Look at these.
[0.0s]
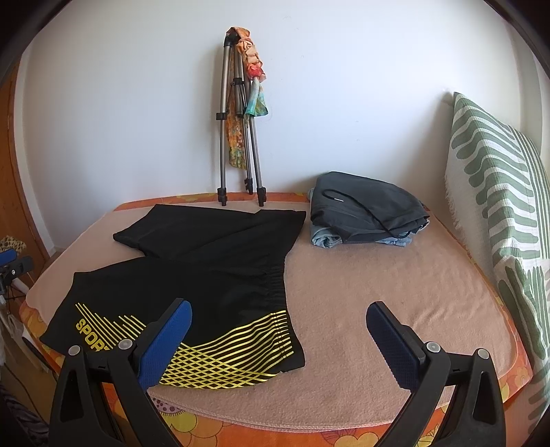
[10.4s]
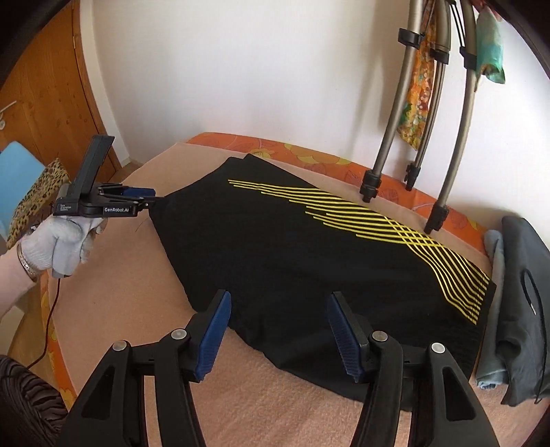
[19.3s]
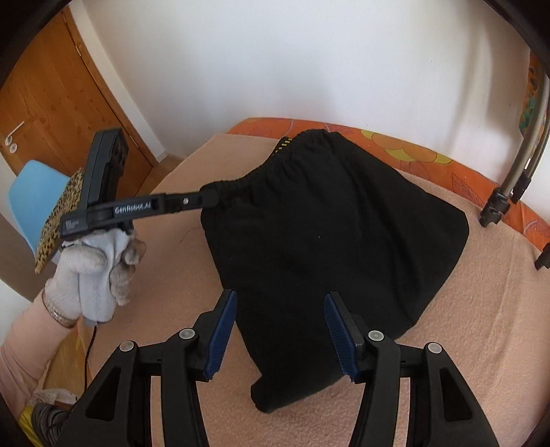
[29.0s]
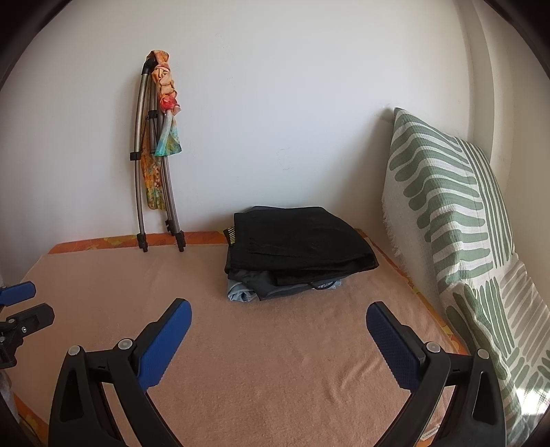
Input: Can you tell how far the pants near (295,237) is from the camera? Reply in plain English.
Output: Seen from the camera, the pants near (295,237) lies at a depth of 40.8cm.
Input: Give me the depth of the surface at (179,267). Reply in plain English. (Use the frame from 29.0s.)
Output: The depth of the surface at (179,267) is 42.9cm.
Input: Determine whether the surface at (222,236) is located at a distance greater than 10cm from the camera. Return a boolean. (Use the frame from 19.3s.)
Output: true
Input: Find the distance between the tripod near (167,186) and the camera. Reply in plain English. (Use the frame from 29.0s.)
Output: The distance between the lens and the tripod near (167,186) is 44.5cm.
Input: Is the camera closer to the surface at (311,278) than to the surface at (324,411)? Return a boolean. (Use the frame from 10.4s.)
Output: false
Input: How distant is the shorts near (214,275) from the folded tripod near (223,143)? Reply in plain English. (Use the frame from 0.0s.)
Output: The folded tripod near (223,143) and the shorts near (214,275) sit about 34.3cm from each other.
